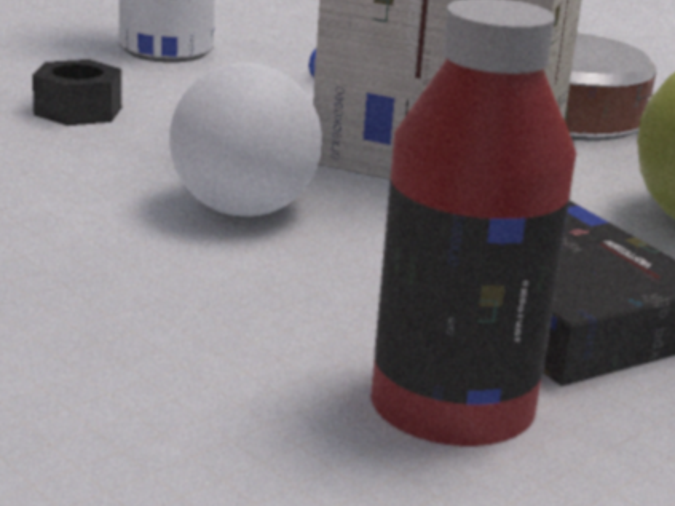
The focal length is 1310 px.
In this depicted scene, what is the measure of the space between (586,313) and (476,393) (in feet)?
0.21

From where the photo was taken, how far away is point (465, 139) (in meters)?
0.36

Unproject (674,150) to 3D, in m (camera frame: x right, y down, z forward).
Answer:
(0.136, -0.041, 0.529)

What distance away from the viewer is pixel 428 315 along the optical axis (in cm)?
38.1

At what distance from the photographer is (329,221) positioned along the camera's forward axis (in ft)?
1.79

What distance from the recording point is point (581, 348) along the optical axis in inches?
16.90

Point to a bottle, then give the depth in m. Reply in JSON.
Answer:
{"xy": [474, 233], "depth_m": 0.367}

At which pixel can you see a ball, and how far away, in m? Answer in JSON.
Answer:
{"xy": [244, 139], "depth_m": 0.506}

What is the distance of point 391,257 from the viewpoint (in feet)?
1.27

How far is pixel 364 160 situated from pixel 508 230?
0.762 feet

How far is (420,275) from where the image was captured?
0.38m

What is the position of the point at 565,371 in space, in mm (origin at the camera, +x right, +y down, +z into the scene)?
(75, 39, 430)

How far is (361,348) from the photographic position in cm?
44.8

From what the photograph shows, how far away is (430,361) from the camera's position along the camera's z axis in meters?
0.39
